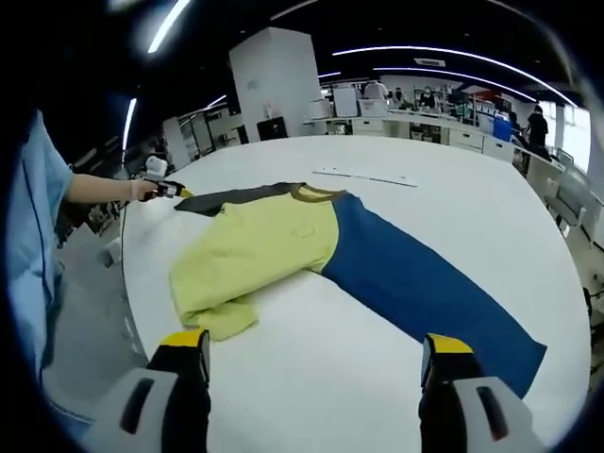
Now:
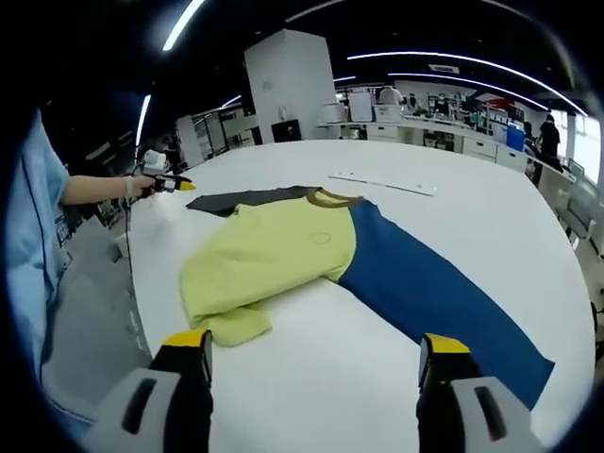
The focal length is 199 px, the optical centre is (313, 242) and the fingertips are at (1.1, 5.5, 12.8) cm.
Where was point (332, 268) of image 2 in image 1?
[315, 260]
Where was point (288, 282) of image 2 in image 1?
[273, 276]
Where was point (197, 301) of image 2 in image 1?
[187, 299]
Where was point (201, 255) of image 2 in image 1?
[189, 254]
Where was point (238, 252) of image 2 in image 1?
[224, 249]
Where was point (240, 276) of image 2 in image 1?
[226, 272]
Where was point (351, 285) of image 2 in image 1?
[334, 276]
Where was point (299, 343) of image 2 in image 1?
[286, 335]
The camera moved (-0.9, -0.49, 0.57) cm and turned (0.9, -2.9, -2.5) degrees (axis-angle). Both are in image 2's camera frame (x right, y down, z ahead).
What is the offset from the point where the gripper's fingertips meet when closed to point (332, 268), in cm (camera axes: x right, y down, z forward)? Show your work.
In image 1: (315, 260)
Lens distortion: small
Without the rotation = (315, 260) rotated by (-0.9, 2.9, 2.5) degrees = (324, 263)
Disparity in x = 324 - 332 = -8 px, too small to triangulate
Estimated depth ~ 25.4 cm
Right of the camera = (x - centre x) * depth / focal length = (332 - 313) * 25.4 / 199 = 2.4 cm
Down from the camera = (y - centre y) * depth / focal length = (268 - 242) * 25.4 / 199 = 3.3 cm
Offset = (right, down, depth) - fingertips = (2.4, 3.3, 25.4) - (1.1, 5.5, 12.8) = (1.3, -2.2, 12.6) cm
Between the fingers? no
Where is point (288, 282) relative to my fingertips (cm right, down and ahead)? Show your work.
In image 1: (273, 276)
Lens distortion: small
Without the rotation = (273, 276) rotated by (-0.9, 2.9, 2.5) degrees = (282, 277)
Disparity in x = 282 - 288 = -6 px, too small to triangulate
Estimated depth ~ 23.8 cm
Right of the camera = (x - centre x) * depth / focal length = (288 - 313) * 23.8 / 199 = -3.0 cm
Down from the camera = (y - centre y) * depth / focal length = (282 - 242) * 23.8 / 199 = 4.8 cm
Offset = (right, down, depth) - fingertips = (-3.0, 4.8, 23.8) - (1.1, 5.5, 12.8) = (-4.1, -0.7, 11.0) cm
Between the fingers? no
